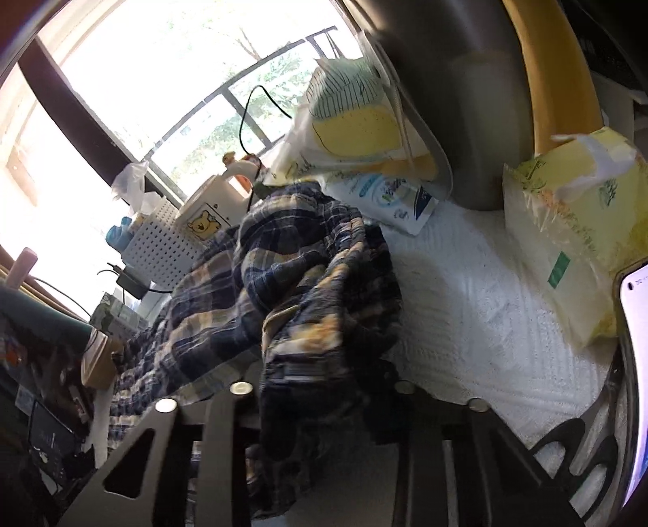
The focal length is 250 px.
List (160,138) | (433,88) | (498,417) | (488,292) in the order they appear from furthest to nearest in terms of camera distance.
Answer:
(160,138), (488,292), (433,88), (498,417)

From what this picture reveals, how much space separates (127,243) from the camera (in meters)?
0.280

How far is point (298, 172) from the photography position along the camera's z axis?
178 millimetres

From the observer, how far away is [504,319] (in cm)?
9.9

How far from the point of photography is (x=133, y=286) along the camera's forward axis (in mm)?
381

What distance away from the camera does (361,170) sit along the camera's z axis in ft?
0.601

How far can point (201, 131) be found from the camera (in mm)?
1458

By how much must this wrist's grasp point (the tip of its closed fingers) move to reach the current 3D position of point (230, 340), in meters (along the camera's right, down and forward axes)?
(-0.053, 0.000, 0.005)

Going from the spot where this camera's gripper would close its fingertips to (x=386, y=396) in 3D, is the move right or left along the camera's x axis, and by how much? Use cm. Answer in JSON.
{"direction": "right", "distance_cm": 2.2}

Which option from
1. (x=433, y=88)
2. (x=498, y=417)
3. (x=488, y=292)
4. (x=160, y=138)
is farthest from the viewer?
(x=160, y=138)

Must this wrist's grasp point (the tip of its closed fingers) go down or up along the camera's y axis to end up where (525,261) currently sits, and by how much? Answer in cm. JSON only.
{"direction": "up", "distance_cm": 4.4}

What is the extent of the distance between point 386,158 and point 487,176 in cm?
7.0

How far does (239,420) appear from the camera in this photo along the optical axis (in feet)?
0.221

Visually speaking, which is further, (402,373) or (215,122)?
(215,122)

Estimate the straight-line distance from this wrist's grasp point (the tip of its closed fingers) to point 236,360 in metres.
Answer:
0.054

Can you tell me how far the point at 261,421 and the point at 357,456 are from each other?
0.064 meters

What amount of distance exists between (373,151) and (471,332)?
124 mm

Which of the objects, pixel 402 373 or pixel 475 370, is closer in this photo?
pixel 475 370

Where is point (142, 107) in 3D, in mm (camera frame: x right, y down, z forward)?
(-1292, -1230, 1138)

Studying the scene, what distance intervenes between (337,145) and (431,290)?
0.349 feet

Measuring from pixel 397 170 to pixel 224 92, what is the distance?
183.9 cm

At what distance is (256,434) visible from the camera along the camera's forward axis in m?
0.068

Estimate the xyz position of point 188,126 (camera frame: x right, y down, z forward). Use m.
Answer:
(-0.961, -1.096, 1.388)

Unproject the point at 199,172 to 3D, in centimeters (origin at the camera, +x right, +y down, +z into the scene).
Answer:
(-93.1, -80.1, 163.4)

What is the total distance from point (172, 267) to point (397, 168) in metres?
0.332

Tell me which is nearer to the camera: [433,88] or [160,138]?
[433,88]

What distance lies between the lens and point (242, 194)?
1.118 ft
